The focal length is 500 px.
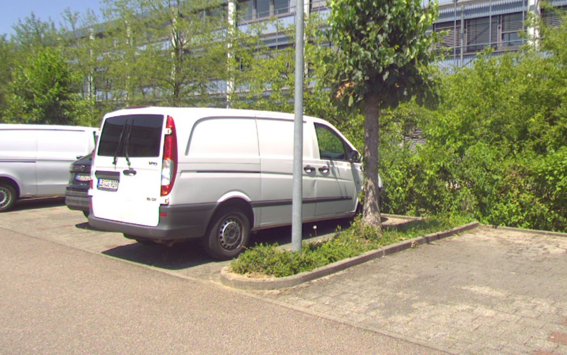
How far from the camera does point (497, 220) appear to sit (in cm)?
837

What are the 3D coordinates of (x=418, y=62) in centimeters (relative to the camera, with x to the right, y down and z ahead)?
(183, -150, 659)

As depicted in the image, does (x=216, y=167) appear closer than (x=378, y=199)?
Yes

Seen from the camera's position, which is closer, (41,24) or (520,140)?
(520,140)

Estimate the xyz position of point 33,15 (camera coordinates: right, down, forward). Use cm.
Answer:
(-1513, -959, 3167)

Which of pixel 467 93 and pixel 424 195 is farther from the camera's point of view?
pixel 467 93

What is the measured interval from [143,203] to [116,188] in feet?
1.74

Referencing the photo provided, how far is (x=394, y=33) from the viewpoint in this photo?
21.3 feet

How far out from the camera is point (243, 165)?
21.4ft

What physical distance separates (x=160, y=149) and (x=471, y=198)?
223 inches

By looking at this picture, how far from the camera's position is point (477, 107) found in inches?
427

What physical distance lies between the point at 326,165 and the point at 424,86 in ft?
6.25

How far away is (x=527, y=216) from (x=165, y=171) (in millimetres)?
5866

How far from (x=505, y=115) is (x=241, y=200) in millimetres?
5671

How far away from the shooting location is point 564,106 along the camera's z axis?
30.3ft

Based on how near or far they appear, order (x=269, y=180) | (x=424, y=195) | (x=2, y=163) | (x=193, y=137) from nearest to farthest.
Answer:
(x=193, y=137) → (x=269, y=180) → (x=424, y=195) → (x=2, y=163)

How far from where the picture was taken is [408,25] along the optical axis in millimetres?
6213

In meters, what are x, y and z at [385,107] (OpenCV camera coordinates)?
(1.43, -0.95, 6.89)

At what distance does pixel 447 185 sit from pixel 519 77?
295 cm

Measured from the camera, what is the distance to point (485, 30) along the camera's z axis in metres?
23.9

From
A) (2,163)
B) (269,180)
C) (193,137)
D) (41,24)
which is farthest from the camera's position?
(41,24)

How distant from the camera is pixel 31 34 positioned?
31.9m

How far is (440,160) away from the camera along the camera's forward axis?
9246 mm
